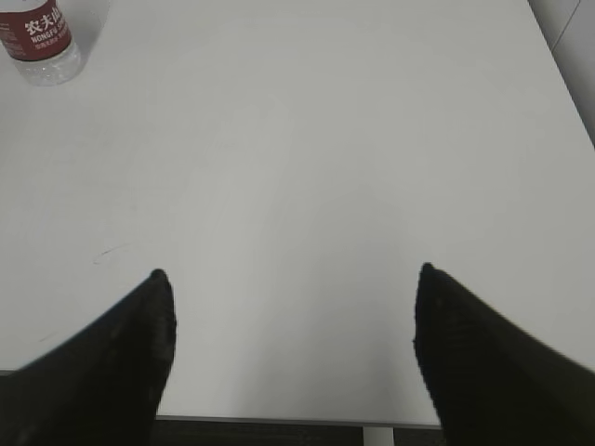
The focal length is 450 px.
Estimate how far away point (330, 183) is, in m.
0.404
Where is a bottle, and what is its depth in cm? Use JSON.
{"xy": [35, 36], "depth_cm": 42.5}
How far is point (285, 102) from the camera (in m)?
0.462
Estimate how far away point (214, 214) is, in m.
0.383
